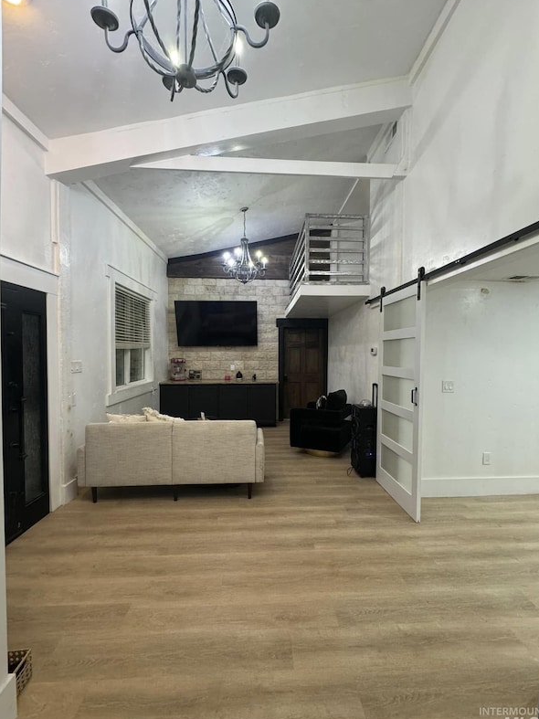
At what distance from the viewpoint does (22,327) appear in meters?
2.87

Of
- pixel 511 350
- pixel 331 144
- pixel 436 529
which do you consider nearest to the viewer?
pixel 436 529

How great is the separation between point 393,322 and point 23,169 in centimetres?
369

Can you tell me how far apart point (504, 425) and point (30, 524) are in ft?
15.3

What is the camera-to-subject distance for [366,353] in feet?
15.5

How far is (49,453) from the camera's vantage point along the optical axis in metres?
3.21

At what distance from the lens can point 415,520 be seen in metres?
2.96

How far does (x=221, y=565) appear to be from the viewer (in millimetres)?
2362

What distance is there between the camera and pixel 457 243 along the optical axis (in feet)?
8.35

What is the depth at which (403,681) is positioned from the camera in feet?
5.04

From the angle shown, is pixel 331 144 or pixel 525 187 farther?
pixel 331 144

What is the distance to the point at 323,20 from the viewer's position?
94.1 inches

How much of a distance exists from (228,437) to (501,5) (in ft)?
12.3

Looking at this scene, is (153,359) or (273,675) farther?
(153,359)

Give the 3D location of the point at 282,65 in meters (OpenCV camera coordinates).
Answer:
(0.11, -2.34, 2.69)

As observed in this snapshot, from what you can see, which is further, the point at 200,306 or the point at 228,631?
the point at 200,306

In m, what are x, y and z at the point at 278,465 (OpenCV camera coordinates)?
(0.12, 1.42, 4.52)

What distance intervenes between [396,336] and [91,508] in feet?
11.4

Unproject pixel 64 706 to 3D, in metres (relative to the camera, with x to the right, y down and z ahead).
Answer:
(-0.88, 1.49, 1.45)

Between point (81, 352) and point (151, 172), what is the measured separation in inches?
83.0

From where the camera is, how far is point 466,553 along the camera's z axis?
252 cm

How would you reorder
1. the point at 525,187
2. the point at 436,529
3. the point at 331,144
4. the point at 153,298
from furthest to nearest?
the point at 153,298, the point at 331,144, the point at 436,529, the point at 525,187

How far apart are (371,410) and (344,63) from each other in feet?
11.2
